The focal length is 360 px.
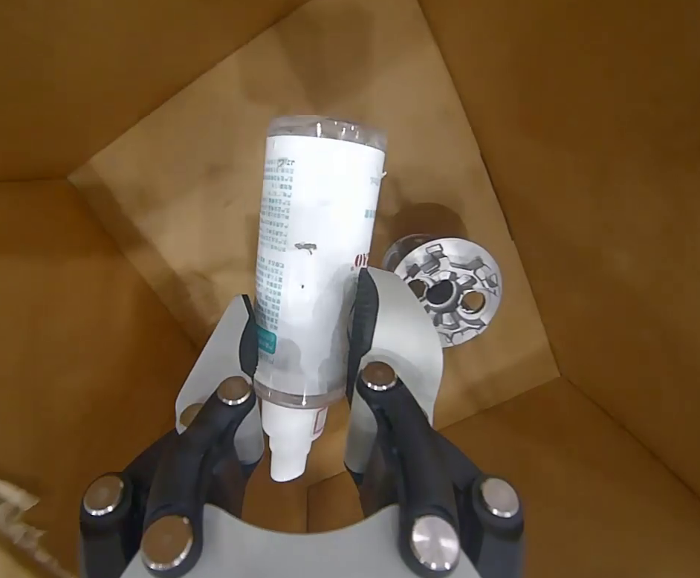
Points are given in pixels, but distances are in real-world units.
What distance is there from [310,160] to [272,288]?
0.043 m

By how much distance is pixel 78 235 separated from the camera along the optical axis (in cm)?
18.9

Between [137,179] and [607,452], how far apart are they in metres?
0.327

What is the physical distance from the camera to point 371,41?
0.186m

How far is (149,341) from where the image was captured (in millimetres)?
209

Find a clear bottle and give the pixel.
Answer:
[314,238]

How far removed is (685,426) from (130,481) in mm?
221

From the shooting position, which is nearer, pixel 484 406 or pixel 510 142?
pixel 510 142

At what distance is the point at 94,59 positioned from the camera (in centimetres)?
11.9

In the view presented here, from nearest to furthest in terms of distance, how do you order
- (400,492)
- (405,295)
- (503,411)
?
(400,492), (405,295), (503,411)

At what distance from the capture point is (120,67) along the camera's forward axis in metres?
0.134

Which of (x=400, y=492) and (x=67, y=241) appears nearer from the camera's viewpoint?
(x=400, y=492)

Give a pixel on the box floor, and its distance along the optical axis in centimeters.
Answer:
[330,76], 19.1 centimeters

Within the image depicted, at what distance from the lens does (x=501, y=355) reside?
0.269 metres

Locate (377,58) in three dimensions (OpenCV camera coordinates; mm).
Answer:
(15, -123, 190)

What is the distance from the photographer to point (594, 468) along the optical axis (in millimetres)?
220

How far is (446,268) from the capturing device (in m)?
0.188

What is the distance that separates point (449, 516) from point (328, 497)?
256 mm

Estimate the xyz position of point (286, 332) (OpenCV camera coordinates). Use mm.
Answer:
(-20, 16, 115)
